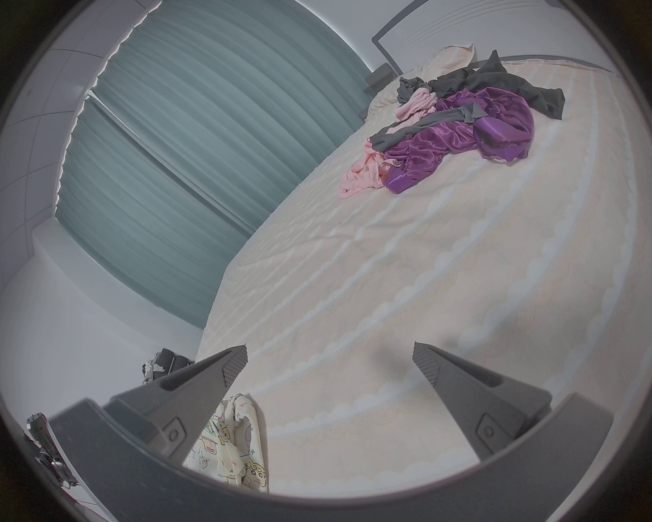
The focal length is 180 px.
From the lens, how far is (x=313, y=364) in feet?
0.710

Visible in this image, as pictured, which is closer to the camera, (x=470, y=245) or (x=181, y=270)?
(x=470, y=245)

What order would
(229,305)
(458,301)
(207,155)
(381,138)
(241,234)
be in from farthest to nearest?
(241,234), (207,155), (229,305), (381,138), (458,301)

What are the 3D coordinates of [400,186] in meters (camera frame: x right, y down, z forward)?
(0.133, -0.133, 0.285)

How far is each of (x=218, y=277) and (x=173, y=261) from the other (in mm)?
529

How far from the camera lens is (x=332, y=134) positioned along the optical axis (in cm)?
126.8

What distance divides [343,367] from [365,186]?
1.212ft

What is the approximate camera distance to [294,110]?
110.0cm

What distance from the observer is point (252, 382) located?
278 millimetres

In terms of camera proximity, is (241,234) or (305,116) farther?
(241,234)

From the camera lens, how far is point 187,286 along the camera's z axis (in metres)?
1.669

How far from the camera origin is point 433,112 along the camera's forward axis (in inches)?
10.96

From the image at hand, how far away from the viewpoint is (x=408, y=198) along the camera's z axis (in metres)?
0.269

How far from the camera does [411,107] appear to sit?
0.321 metres

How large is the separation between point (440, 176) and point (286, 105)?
4.698ft

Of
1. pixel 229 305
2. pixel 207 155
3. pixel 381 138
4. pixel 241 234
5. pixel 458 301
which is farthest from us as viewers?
pixel 241 234

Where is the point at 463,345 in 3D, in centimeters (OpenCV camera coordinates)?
(11.5, 7.0, 11.5)

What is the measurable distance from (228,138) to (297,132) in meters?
0.551

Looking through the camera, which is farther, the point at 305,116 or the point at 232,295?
the point at 305,116

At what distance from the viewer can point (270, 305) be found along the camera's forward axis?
1.295ft

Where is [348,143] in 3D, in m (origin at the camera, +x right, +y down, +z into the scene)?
(0.130, -0.656, 0.870)

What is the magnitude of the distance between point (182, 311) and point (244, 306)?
2050 millimetres

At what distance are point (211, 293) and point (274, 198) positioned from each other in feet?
4.337
